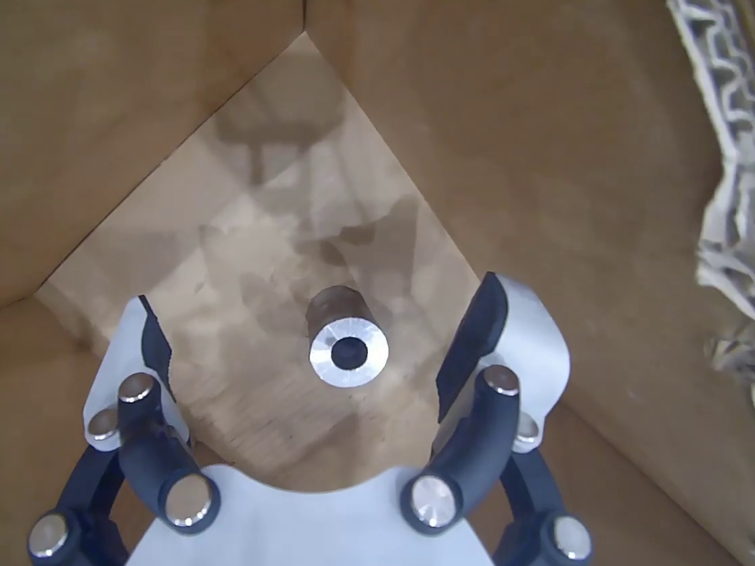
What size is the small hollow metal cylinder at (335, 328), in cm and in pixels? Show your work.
True span ~ 5.6 cm
Edges: (316, 295), (366, 382)
Span in the image = sqrt((366 - 316)**2 + (382 - 295)**2) = 100 px
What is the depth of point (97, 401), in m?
0.08
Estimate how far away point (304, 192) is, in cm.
18.8
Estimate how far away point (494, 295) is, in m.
0.09
